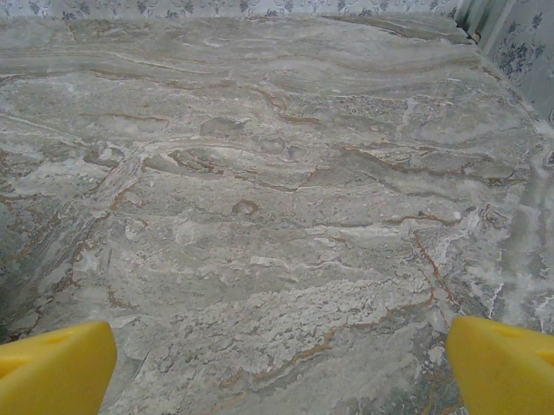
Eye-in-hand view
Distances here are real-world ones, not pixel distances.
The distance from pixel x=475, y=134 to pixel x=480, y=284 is 128 mm.
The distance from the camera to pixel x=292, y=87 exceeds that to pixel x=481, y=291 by 111 mm.
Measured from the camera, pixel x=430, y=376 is 143 mm away.
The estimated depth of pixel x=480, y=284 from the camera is 171 mm.
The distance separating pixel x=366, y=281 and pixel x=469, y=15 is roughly 405 mm.
